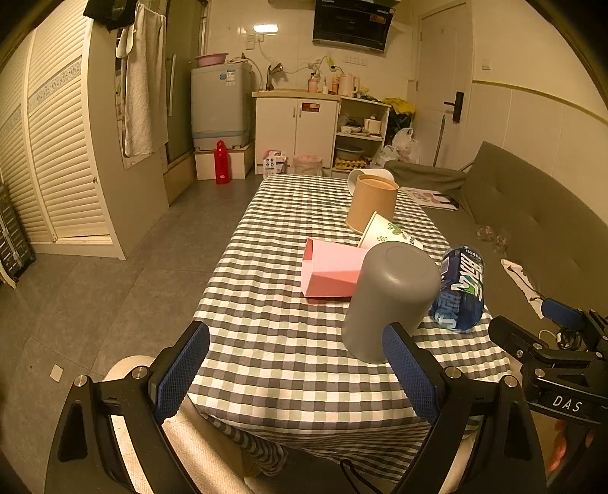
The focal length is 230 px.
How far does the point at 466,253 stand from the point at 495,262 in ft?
2.443

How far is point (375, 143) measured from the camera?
203.1cm

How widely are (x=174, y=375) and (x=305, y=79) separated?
8.355 ft

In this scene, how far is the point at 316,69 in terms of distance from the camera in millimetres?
1746

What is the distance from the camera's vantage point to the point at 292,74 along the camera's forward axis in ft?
5.855

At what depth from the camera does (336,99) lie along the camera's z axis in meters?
1.643

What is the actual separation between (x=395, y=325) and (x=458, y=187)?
1486mm

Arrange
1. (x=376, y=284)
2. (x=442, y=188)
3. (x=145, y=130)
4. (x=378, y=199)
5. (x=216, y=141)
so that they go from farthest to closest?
(x=216, y=141), (x=442, y=188), (x=145, y=130), (x=378, y=199), (x=376, y=284)

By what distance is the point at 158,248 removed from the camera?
1146 millimetres

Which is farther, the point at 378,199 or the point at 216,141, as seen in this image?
the point at 216,141

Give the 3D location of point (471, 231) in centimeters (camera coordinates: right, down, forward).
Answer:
(83.6, -13.6, 87.2)

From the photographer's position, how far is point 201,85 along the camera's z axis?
1.429m

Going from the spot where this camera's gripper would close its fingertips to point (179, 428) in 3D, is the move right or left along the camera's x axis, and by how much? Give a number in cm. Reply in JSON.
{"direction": "left", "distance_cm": 8.6}

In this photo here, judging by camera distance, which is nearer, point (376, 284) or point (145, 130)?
point (376, 284)

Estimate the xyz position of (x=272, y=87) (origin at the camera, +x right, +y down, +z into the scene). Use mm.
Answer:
(-222, -1691, 1834)

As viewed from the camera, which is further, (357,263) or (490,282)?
(490,282)

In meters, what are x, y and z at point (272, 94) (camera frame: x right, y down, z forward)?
(-0.196, -1.411, 1.621)

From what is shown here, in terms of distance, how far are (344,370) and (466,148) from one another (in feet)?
5.649

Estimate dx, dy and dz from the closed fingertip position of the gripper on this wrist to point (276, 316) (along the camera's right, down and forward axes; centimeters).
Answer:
(-2.0, 2.6, 11.5)

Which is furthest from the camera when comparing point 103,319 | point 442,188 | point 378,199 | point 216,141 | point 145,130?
point 216,141

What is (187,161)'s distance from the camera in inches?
69.15

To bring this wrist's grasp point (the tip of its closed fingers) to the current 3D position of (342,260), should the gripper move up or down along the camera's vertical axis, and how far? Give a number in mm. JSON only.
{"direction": "up", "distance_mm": 35}

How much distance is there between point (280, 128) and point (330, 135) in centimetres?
45.0

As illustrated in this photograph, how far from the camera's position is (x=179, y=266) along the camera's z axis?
105.0cm

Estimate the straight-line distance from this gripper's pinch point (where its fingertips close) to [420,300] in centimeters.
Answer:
9.4

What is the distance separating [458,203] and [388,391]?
1361 millimetres

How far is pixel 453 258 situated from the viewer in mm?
252
